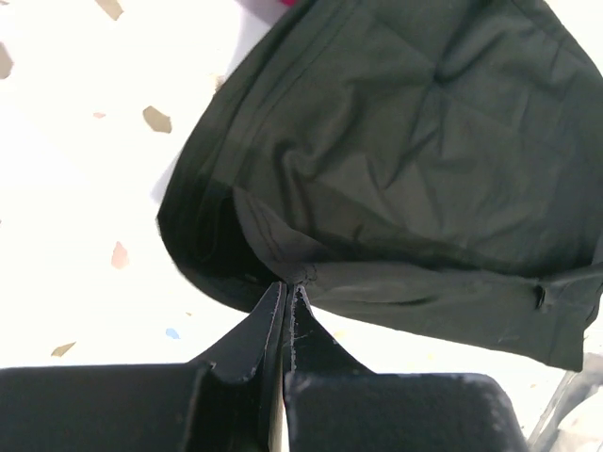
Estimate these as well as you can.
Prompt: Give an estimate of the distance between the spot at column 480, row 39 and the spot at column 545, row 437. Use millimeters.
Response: Somewhere around 608 millimeters.

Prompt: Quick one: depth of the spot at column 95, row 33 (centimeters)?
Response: The depth is 19.0 centimeters.

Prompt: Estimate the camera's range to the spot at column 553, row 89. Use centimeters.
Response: 35.5 centimeters, roughly.

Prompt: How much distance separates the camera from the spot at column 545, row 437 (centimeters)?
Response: Its depth is about 57.6 centimeters.

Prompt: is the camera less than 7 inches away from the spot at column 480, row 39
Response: no

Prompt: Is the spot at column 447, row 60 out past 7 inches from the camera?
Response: yes

